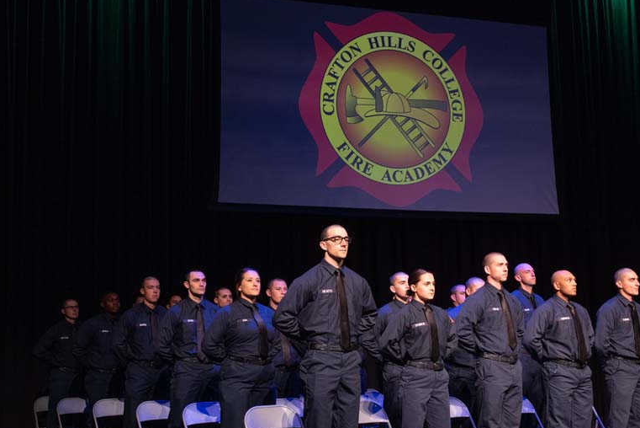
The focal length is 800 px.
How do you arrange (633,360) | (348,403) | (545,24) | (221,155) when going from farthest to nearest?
(545,24) > (221,155) > (633,360) > (348,403)

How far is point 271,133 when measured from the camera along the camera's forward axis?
9.40 m

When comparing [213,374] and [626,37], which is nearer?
[213,374]

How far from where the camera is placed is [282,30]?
9.73 m

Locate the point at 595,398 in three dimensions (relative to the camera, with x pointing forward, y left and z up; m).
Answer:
(10.85, -3.83, -2.56)

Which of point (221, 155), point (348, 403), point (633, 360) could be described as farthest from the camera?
point (221, 155)

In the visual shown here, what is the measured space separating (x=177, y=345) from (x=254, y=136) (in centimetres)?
339

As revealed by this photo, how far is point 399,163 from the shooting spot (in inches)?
382

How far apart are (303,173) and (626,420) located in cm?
459

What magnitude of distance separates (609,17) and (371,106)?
439cm

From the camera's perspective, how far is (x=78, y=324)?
8.78m

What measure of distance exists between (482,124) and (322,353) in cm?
588

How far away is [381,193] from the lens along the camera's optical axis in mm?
9569

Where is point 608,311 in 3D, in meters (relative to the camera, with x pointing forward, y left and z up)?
(6.67, -2.45, -0.82)

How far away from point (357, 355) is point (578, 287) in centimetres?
668

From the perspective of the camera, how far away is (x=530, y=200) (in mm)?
10130

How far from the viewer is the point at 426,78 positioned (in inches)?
396

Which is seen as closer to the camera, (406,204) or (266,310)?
(266,310)

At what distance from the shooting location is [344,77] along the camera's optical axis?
385 inches

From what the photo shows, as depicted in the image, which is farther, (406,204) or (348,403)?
(406,204)

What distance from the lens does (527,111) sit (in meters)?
10.5

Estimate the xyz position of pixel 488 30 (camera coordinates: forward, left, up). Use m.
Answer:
(10.62, -2.23, 2.42)

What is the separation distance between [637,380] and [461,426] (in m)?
1.59
